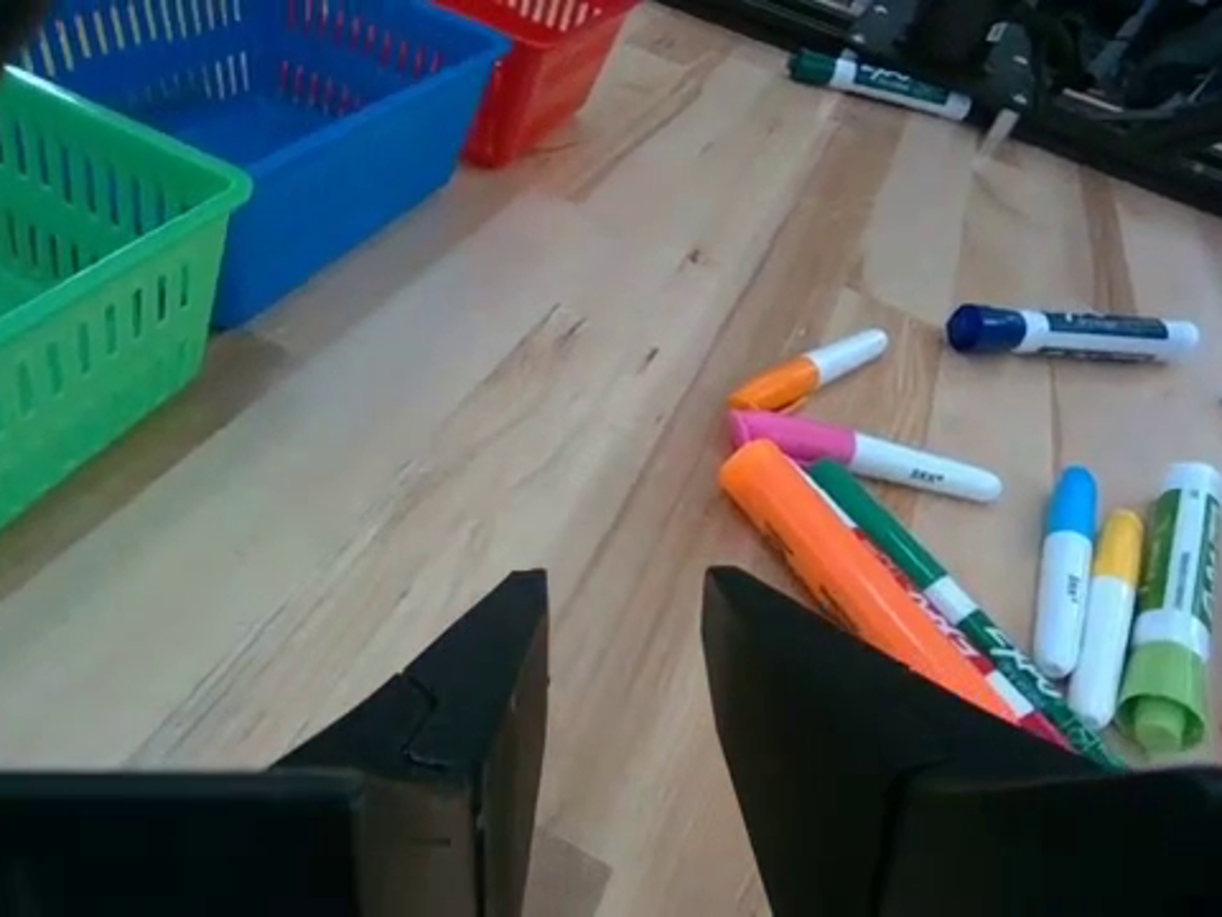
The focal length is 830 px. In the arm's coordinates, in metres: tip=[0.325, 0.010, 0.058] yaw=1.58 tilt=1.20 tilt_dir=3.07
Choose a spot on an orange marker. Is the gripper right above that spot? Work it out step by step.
Orange marker: at (838, 569)
Where the gripper would land: (543, 836)
Error right in the image ≈ 0.070 m
Error up in the image ≈ 0.065 m
Image right, in the arm's axes = (cos(yaw), sin(yaw)) = (cos(1.58), sin(1.58)) = (-0.009, 1.000)
Image up, in the arm's axes = (-sin(yaw), cos(yaw)) = (-1.000, -0.009)
Move = error right * image right + error up * image up = 0.070 * (-0.009, 1.000) + 0.065 * (-1.000, -0.009) = (-0.066, 0.069) m
New position = tip + move = (0.325, 0.010) + (-0.066, 0.069) = (0.259, 0.079) m
Length of the move = sqrt((-0.066)^2 + 0.069^2) = 0.095 m
Lined up (within 0.02 m)? 0.095 >= 0.02, so no
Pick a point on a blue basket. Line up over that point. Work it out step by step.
Blue basket: at (324, 90)
Where the gripper would land: (543, 836)
Error right in the image ≈ -0.097 m
Error up in the image ≈ 0.268 m
Image right, in the arm's axes = (cos(yaw), sin(yaw)) = (cos(1.58), sin(1.58)) = (-0.009, 1.000)
Image up, in the arm's axes = (-sin(yaw), cos(yaw)) = (-1.000, -0.009)
Move = error right * image right + error up * image up = -0.097 * (-0.009, 1.000) + 0.268 * (-1.000, -0.009) = (-0.267, -0.099) m
New position = tip + move = (0.325, 0.010) + (-0.267, -0.099) = (0.058, -0.089) m
Length of the move = sqrt((-0.267)^2 + (-0.099)^2) = 0.285 m
Lined up before the move (within 0.02 m)? 0.285 >= 0.02, so no
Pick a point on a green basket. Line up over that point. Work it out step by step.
Green basket: at (47, 220)
Where the gripper would land: (543, 836)
Error right in the image ≈ -0.135 m
Error up in the image ≈ 0.123 m
Image right, in the arm's axes = (cos(yaw), sin(yaw)) = (cos(1.58), sin(1.58)) = (-0.009, 1.000)
Image up, in the arm's axes = (-sin(yaw), cos(yaw)) = (-1.000, -0.009)
Move = error right * image right + error up * image up = -0.135 * (-0.009, 1.000) + 0.123 * (-1.000, -0.009) = (-0.122, -0.136) m
New position = tip + move = (0.325, 0.010) + (-0.122, -0.136) = (0.203, -0.126) m
Length of the move = sqrt((-0.122)^2 + (-0.136)^2) = 0.183 m
Lined up before the move (within 0.02 m)? 0.183 >= 0.02, so no
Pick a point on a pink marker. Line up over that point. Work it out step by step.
Pink marker: at (810, 441)
Where the gripper would land: (543, 836)
Error right in the image ≈ 0.075 m
Error up in the image ≈ 0.116 m
Image right, in the arm's axes = (cos(yaw), sin(yaw)) = (cos(1.58), sin(1.58)) = (-0.009, 1.000)
Image up, in the arm's axes = (-sin(yaw), cos(yaw)) = (-1.000, -0.009)
Move = error right * image right + error up * image up = 0.075 * (-0.009, 1.000) + 0.116 * (-1.000, -0.009) = (-0.117, 0.074) m
New position = tip + move = (0.325, 0.010) + (-0.117, 0.074) = (0.208, 0.084) m
Length of the move = sqrt((-0.117)^2 + 0.074^2) = 0.138 m
Lined up before the move (within 0.02 m)? 0.138 >= 0.02, so no
